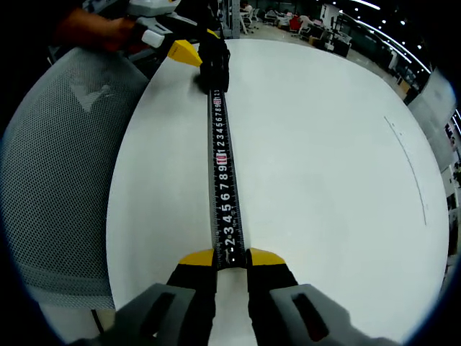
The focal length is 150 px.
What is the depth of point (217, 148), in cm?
14.7
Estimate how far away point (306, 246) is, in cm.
12.5
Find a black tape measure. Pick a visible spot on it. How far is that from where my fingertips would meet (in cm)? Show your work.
Where the fingertips would meet: pixel (237, 248), depth ≈ 12.5 cm
Black tape measure: pixel (226, 221), depth ≈ 11.9 cm
Ahead = object depth − fingertip depth = 11.9 − 12.5 = -0.6 cm
Right of the fingertips ≈ -0.9 cm
Down from the fingertips ≈ -2.7 cm
Total distance = √(ahead² + right² + down²) = √((-0.6)² + (-0.9)² + (-2.7)²) = 2.9 cm
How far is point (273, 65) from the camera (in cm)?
27.2
